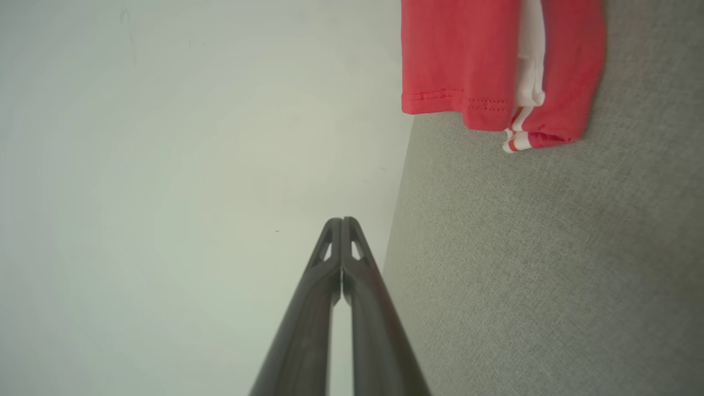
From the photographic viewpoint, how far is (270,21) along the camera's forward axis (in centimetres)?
48.3

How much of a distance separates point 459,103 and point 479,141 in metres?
0.055

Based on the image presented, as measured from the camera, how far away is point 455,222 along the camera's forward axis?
0.831 feet

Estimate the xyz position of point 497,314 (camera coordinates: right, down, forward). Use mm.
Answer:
(103, 68, 190)

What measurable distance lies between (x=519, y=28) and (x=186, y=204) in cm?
60.8

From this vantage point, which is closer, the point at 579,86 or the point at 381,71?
the point at 579,86

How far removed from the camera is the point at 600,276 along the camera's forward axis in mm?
126

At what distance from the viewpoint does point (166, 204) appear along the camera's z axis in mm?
561

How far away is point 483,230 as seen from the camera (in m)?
0.211

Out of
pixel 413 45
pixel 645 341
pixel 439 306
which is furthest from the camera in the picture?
pixel 439 306

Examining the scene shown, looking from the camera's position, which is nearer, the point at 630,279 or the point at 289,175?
the point at 630,279

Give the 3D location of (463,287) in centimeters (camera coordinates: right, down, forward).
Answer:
(9.6, 5.9, 23.1)

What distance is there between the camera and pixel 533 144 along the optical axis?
165 mm

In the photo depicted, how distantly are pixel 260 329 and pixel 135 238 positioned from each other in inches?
14.31

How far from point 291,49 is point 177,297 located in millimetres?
615

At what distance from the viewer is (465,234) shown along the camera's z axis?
0.772 ft

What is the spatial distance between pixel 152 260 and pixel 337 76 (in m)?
0.577

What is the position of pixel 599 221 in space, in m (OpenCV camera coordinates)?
(0.121, 0.001, 0.128)

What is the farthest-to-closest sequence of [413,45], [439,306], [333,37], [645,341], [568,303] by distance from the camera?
1. [333,37]
2. [439,306]
3. [413,45]
4. [568,303]
5. [645,341]

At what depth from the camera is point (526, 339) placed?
165mm

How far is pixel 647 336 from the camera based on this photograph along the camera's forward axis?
0.106m

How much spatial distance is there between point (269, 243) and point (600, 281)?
60.6cm

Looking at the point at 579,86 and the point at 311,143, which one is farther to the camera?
the point at 311,143
